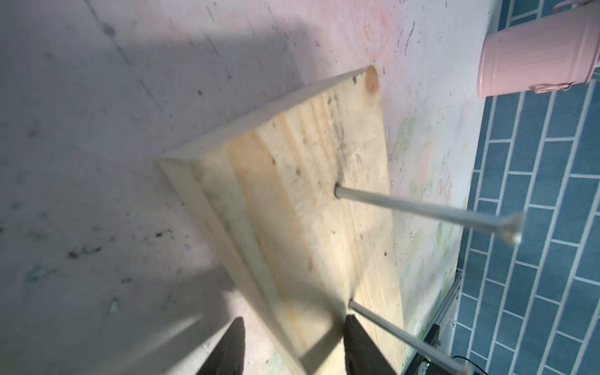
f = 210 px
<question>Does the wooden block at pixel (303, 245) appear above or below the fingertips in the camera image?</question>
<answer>above</answer>
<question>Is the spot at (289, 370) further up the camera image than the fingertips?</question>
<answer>no</answer>
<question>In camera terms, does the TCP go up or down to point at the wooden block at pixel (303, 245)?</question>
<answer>up</answer>
